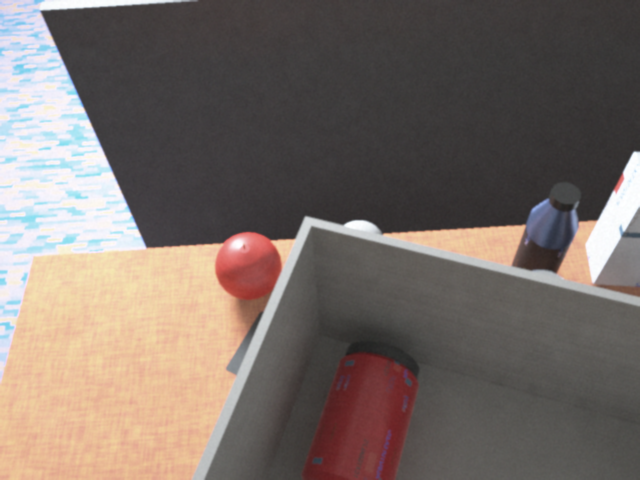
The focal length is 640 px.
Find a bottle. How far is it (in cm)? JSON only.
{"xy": [549, 231], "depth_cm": 69.3}
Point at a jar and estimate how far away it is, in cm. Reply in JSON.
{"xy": [365, 415], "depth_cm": 61.1}
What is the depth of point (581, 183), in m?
1.330
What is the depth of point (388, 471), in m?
0.599
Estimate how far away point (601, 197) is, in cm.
137.1
